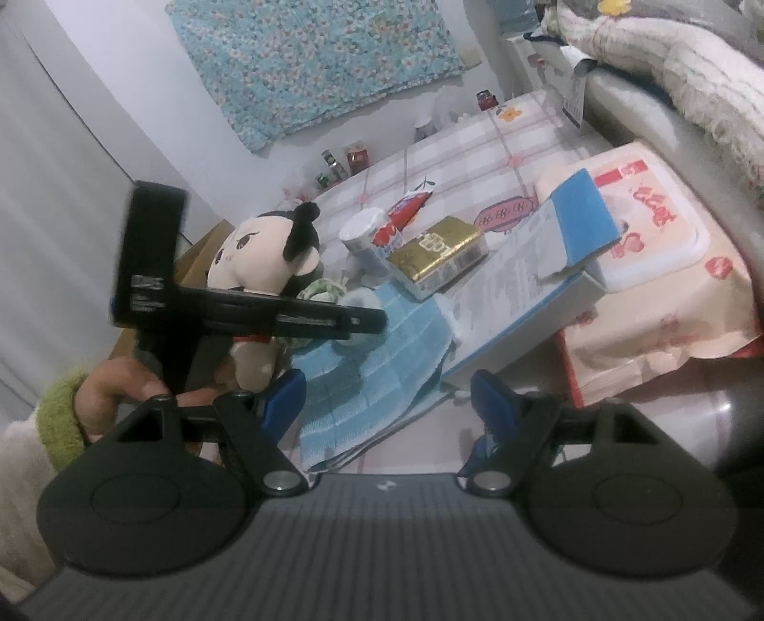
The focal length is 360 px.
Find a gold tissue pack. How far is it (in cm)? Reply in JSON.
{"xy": [425, 263], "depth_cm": 29.4}
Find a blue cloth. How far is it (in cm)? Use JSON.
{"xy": [282, 68], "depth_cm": 149.7}
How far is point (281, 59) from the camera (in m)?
1.46
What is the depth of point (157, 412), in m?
0.07
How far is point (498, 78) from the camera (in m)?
1.45
